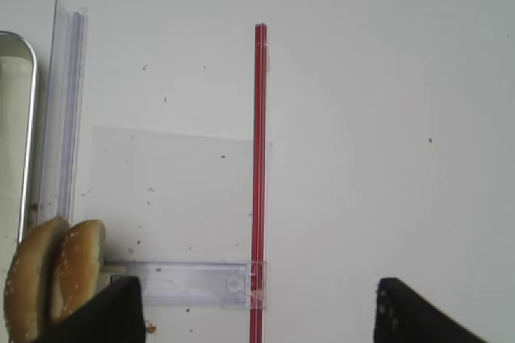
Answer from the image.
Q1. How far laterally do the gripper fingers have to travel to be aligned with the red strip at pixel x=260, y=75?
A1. About 0.1 inches to the right, I think.

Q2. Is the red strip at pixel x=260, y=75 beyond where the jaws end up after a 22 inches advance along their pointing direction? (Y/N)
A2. N

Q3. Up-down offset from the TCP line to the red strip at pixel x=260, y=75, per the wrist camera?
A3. Should be 1.3 inches up.

